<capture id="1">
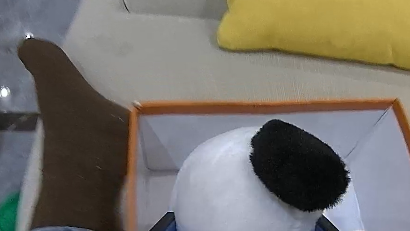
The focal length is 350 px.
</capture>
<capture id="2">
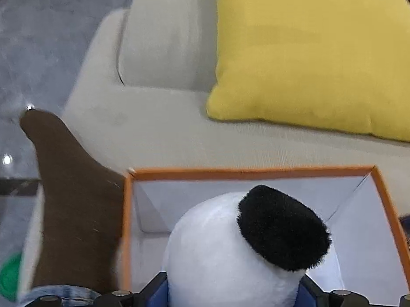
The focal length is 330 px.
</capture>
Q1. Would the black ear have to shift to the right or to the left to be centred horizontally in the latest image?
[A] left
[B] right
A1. A

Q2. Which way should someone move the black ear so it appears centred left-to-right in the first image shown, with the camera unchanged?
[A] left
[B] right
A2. A

